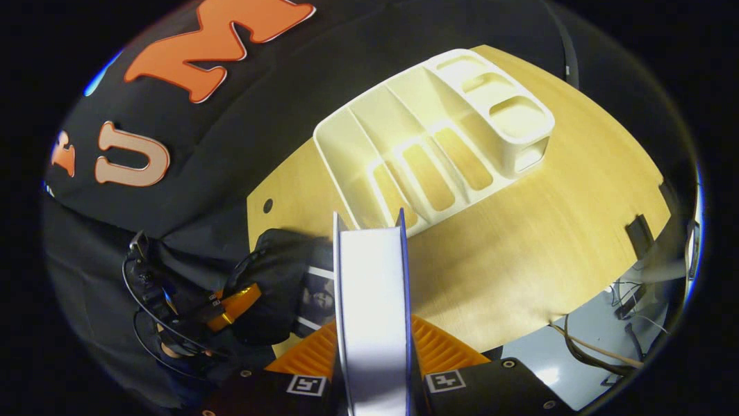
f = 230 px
### Would the book @ (373, 317) be more than 5 centimetres from the camera in this shot? (yes/no)
Yes.

### distance from camera to the surface at (236, 182)?
72 centimetres.

### Would you say the surface at (492, 310) or the surface at (187, 174) is farther from the camera?
The surface at (187, 174).

### From where the camera sits, does the surface at (460, 94) lie nearer than the surface at (283, 224)? (yes/no)
Yes.

### Tell me the distance from the viewpoint to the surface at (478, 312).
31 centimetres.

